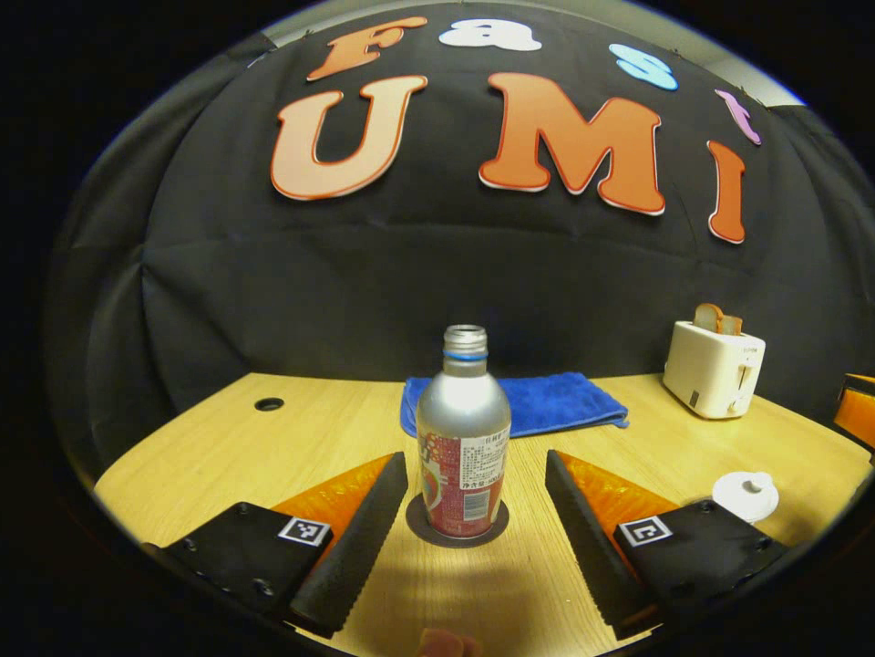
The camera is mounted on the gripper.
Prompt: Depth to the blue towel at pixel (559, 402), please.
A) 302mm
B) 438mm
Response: B) 438mm

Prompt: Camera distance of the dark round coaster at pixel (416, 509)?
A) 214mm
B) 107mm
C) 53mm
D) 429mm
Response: A) 214mm

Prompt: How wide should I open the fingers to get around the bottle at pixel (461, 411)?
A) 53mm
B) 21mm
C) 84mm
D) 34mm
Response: A) 53mm

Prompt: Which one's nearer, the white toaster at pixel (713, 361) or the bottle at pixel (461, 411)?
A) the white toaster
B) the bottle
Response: B) the bottle

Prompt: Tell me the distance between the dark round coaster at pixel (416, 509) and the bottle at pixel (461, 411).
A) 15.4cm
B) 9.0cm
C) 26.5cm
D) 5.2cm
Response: A) 15.4cm

